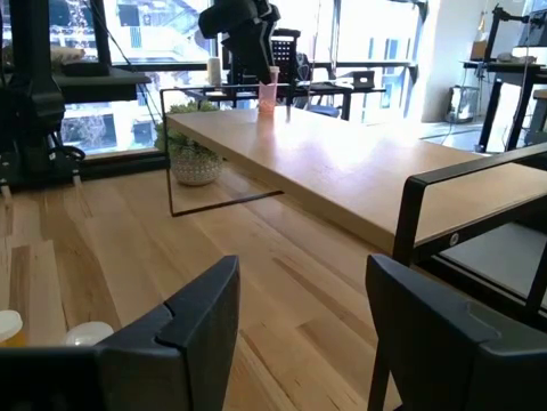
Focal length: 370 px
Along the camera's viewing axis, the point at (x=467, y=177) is 28.0 cm out.
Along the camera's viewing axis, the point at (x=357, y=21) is 445.9 cm out.
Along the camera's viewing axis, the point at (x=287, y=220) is 54.3 cm out.
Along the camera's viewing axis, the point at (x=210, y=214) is 55.6 cm out.
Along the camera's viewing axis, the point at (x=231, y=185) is 67.0 cm out.
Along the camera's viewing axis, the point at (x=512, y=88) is 347.7 cm out.
